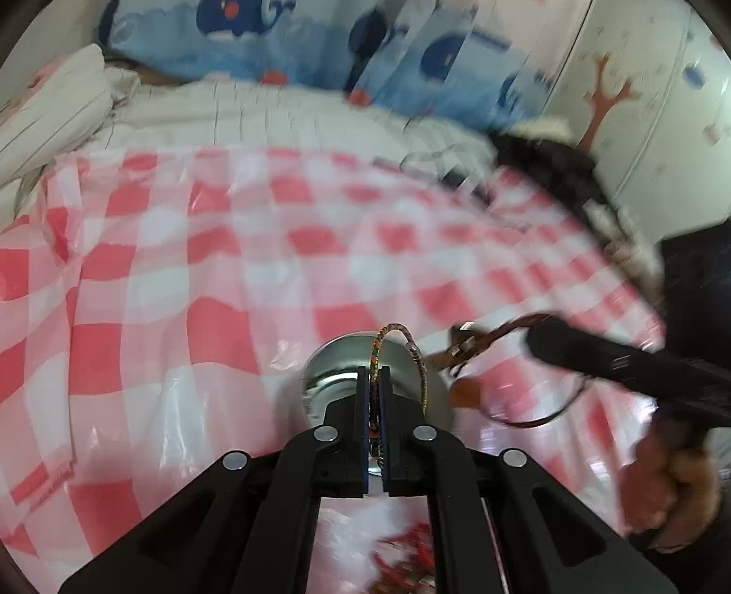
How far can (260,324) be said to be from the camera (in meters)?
0.214

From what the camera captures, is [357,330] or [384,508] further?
[357,330]

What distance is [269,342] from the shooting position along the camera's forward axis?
20.8 cm

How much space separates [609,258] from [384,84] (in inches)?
30.43

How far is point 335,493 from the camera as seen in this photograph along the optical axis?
0.214ft

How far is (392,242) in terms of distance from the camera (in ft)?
1.133

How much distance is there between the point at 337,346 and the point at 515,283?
0.892ft

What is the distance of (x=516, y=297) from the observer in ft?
1.076

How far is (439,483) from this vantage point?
57 millimetres

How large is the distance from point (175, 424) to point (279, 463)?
0.329 ft

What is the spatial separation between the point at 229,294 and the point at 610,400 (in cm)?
42.1

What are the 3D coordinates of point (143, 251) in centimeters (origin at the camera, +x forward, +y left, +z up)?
(21.6, 21.0, 4.4)

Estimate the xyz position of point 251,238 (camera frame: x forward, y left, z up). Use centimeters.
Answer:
(27.9, 11.7, 6.0)

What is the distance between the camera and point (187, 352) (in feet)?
0.495

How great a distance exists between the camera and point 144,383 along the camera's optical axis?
0.133m

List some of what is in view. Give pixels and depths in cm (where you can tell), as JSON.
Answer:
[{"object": "round metal tin", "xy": [323, 373], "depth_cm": 17.7}, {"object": "gold braided bracelet", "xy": [404, 333]}, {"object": "brown cord bracelet", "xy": [494, 333]}]

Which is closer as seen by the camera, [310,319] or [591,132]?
[310,319]

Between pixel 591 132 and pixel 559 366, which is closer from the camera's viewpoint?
pixel 559 366
